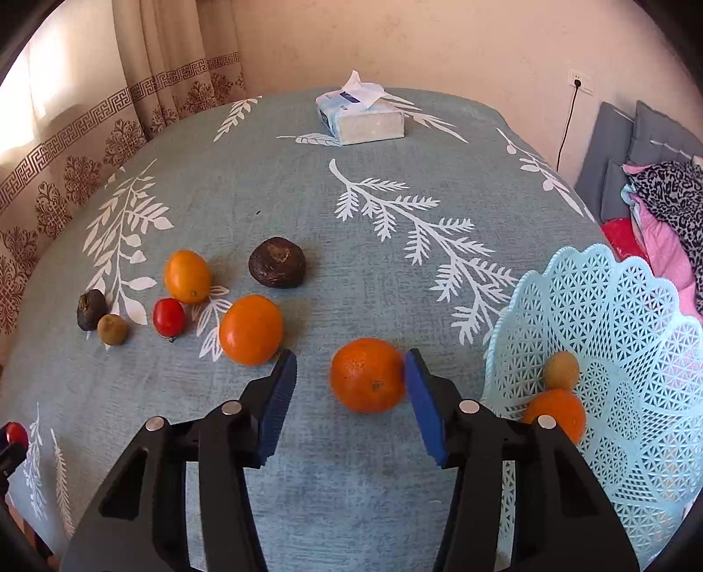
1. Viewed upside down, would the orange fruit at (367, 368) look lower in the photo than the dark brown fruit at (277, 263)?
no
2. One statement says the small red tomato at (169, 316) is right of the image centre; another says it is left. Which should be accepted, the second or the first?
the second
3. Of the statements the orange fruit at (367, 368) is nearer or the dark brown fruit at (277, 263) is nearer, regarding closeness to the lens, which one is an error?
the dark brown fruit is nearer
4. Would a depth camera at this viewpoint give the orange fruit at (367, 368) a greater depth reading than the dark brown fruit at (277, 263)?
no
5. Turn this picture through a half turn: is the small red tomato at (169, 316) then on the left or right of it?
right
